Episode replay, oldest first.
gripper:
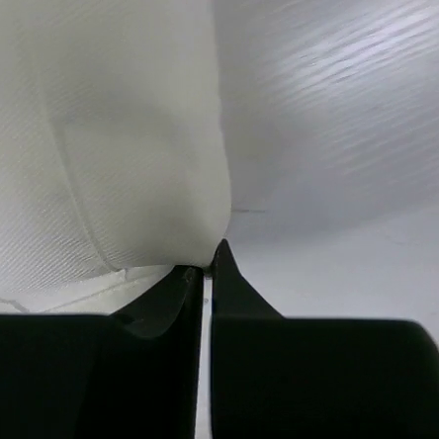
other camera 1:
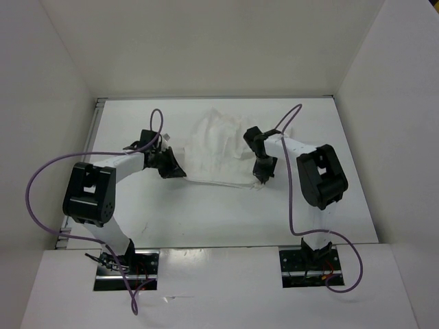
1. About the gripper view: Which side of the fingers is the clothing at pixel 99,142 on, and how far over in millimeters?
left: 34 mm
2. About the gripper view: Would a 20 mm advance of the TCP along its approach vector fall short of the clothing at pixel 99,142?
no
